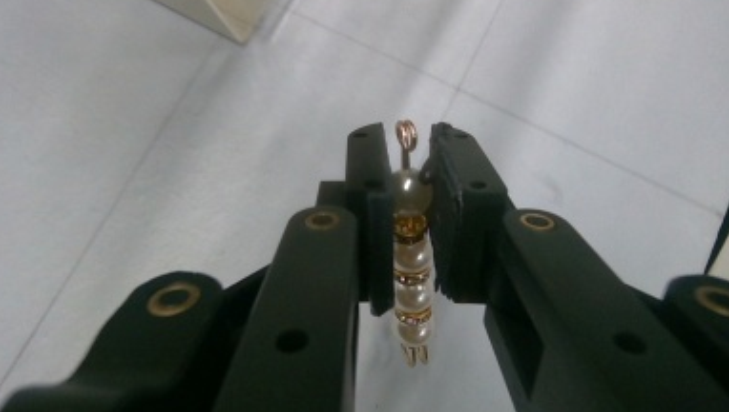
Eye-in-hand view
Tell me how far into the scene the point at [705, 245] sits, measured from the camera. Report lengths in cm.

From the lens, the point at [705, 245] is about 14.4 centimeters away.

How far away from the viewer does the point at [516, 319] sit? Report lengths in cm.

In this image, the depth of the point at [516, 319] is roughly 7.7 centimeters.

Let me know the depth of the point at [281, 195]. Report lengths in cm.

The point at [281, 195] lies at roughly 15.2 centimeters from the camera.

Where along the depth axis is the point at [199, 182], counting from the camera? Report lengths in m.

The z-distance from the camera to the point at [199, 182] is 0.154 meters.

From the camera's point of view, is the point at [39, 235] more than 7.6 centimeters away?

Yep.

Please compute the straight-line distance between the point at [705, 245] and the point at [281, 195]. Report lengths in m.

Measured in 3D, the distance from the point at [705, 245] to the point at [281, 195] is 0.154 meters.

